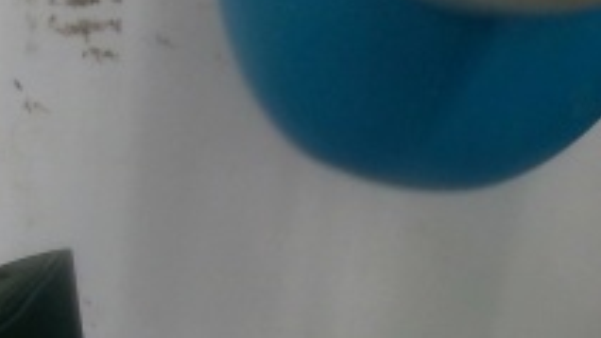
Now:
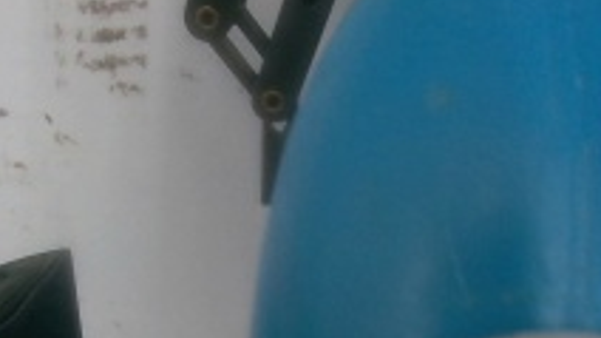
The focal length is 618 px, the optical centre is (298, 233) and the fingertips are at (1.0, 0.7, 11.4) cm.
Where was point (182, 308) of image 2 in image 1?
[157, 284]
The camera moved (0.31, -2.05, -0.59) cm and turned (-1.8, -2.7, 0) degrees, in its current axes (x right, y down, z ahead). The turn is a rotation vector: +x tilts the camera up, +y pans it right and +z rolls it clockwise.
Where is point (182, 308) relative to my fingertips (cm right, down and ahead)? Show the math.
Match in image 1: (157, 284)
Lens distortion: small
Without the rotation = (157, 284) rotated by (1.8, 2.7, 0) degrees = (188, 264)
Disparity in y = 264 - 308 = -44 px
Pixels from centre = 264 - 233 = 31 px
Depth = (focal length * move down - pixels from centre * move ahead) / disparity = (618 * (-2.05) - 31 * (-0.59)) / (-44) = (-1266.9 - (-18.29)) / (-44) = -1248.61 / (-44) = 28.4 cm
Right of the camera = (x - centre x) * depth / focal length = (182 - 298) * 28.4 / 618 = -5.3 cm
Down from the camera = (y - centre y) * depth / focal length = (308 - 233) * 28.4 / 618 = 3.4 cm
Offset = (right, down, depth) - fingertips = (-5.3, 3.4, 28.4) - (1.0, 0.7, 11.4) = (-6.3, 2.7, 17.0) cm
Would closing now pinch that exact spot? no
